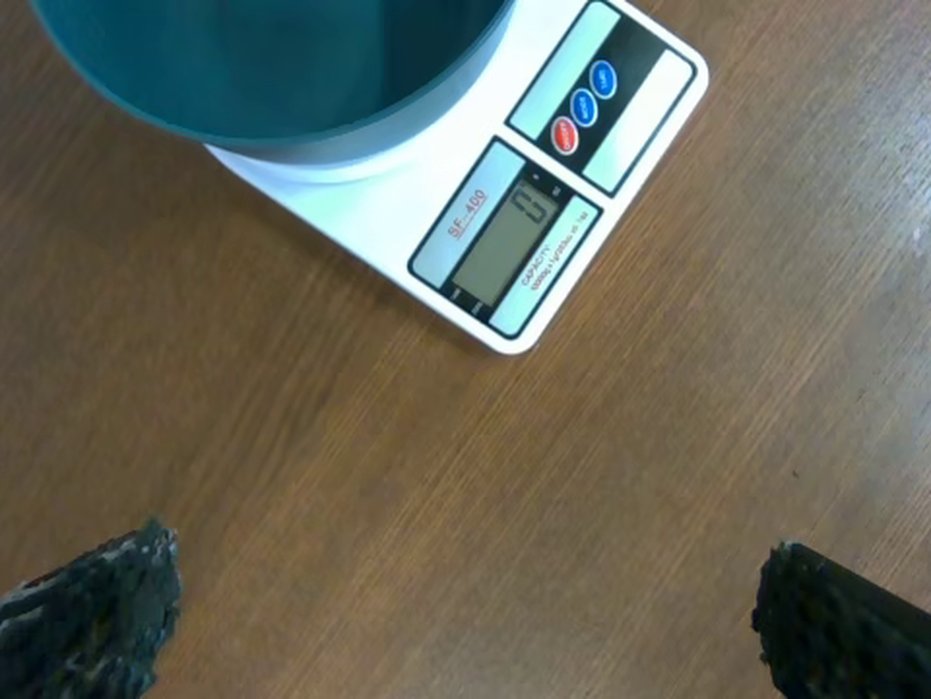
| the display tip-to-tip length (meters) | 0.050 |
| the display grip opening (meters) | 0.019 |
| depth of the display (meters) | 0.265 |
